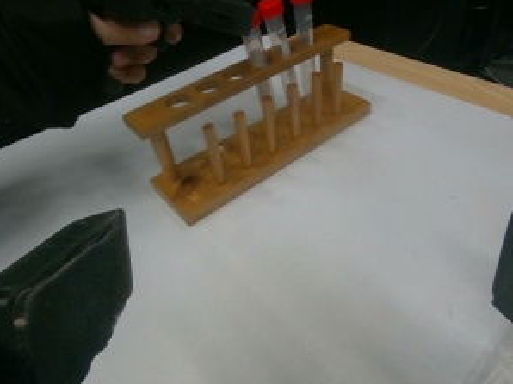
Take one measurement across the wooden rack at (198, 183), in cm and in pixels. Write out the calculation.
True size ≈ 19.4 cm
Edge pixels: (162, 167), (341, 84)
Size in the image = √((341 − 162)² + (167 − 84)²) = 197 px
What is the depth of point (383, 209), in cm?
31.6
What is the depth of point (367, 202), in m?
0.32
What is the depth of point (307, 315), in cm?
25.2
